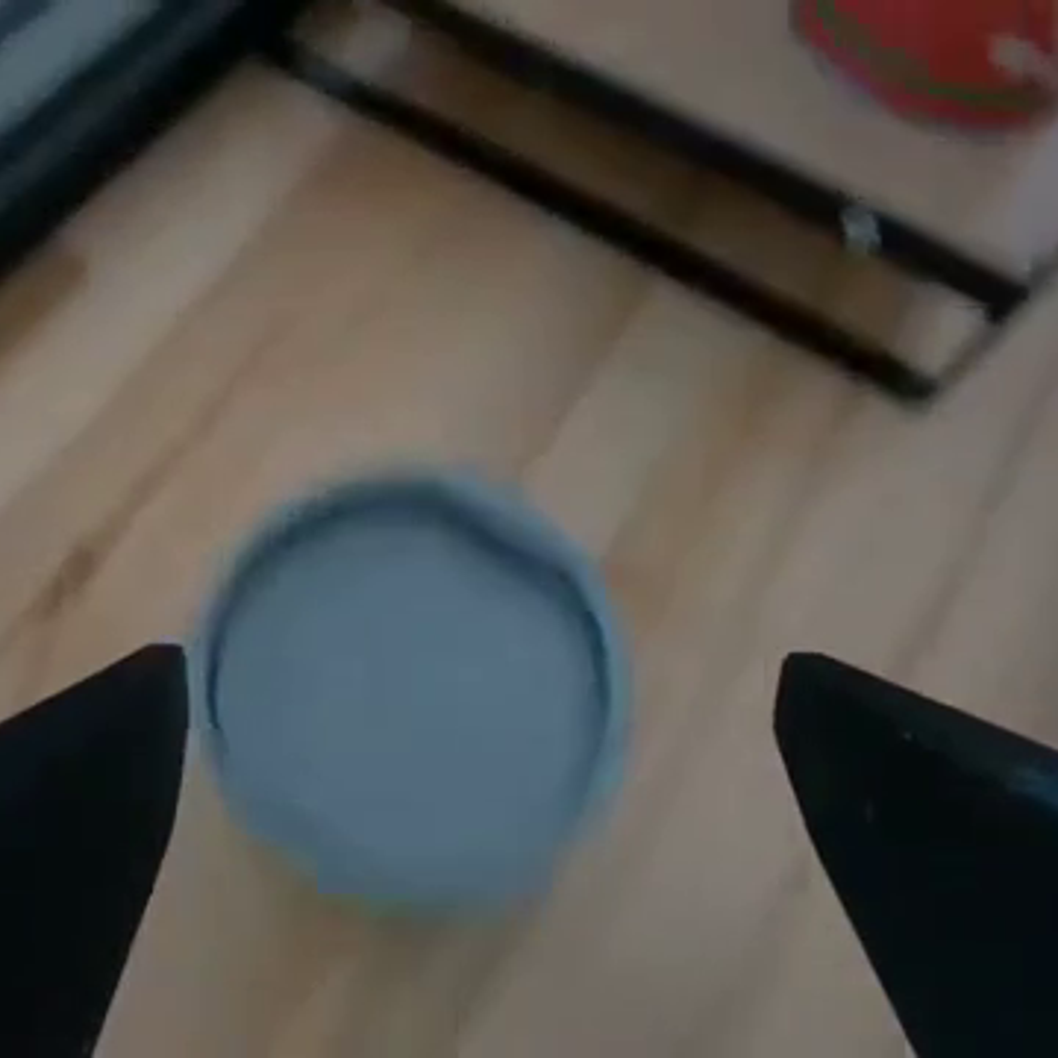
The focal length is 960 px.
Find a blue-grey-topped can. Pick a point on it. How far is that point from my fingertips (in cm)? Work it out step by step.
Where the fingertips would meet: at (506, 704), depth ≈ 11.0 cm
Blue-grey-topped can: at (407, 662), depth ≈ 14.1 cm
Ahead = object depth - fingertip depth = 14.1 - 11.0 = 3.1 cm
Right of the fingertips ≈ -1.2 cm
Down from the fingertips ≈ -0.1 cm
Total distance = √(ahead² + right² + down²) = √(3.1² + (-1.2)² + (-0.1)²) = 3.3 cm
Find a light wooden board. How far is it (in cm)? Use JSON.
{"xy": [304, 312], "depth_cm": 23.0}
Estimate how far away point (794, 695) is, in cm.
10.6
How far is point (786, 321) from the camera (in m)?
0.232
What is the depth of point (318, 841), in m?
0.128
